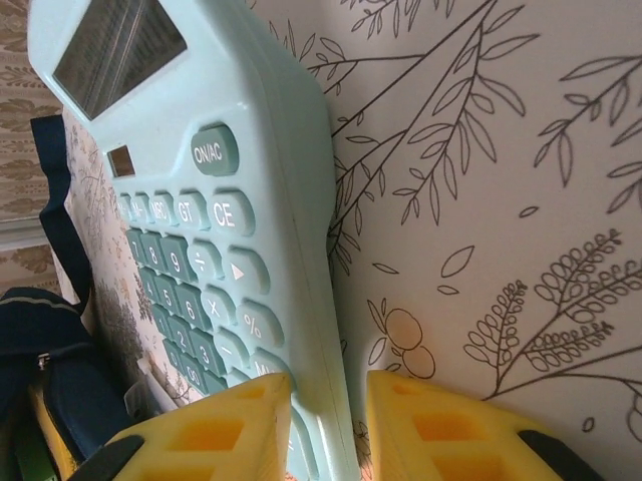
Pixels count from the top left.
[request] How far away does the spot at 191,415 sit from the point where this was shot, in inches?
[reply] 2.8 in
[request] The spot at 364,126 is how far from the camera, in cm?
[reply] 8.5 cm
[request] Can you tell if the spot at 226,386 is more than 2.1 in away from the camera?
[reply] yes
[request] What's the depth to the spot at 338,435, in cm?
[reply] 9.5 cm
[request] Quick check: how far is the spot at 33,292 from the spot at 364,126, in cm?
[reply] 41.5 cm
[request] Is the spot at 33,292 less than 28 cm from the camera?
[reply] no
